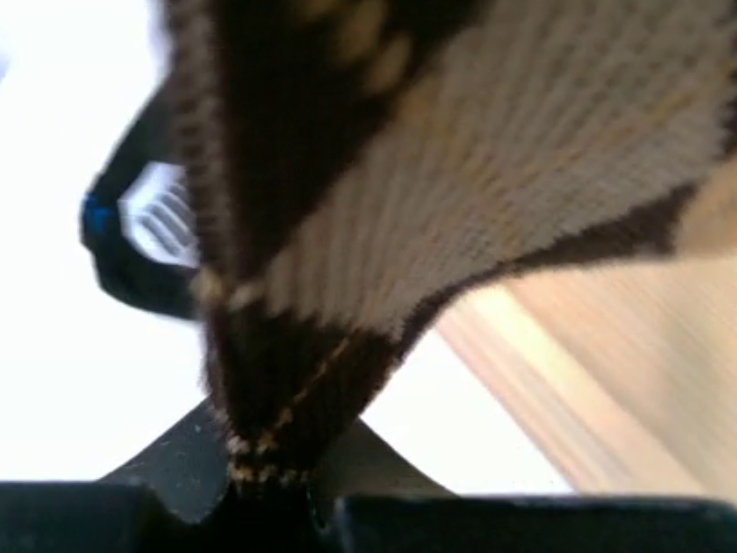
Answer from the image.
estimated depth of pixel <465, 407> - 31 centimetres
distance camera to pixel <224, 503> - 7 centimetres
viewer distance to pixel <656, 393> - 31 centimetres
